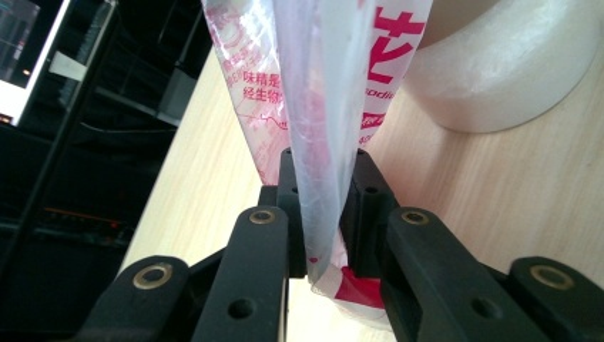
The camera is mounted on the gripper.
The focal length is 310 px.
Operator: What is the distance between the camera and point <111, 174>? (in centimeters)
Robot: About 158.2 centimeters.
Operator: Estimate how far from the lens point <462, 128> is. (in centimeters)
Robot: Roughly 15.6 centimeters.
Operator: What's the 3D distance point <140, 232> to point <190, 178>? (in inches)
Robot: 6.1 inches or so.
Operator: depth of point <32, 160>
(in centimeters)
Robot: 153.0 centimeters, roughly.
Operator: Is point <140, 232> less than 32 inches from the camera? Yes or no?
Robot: Yes.
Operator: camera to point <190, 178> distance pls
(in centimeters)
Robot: 40.5 centimeters from the camera.
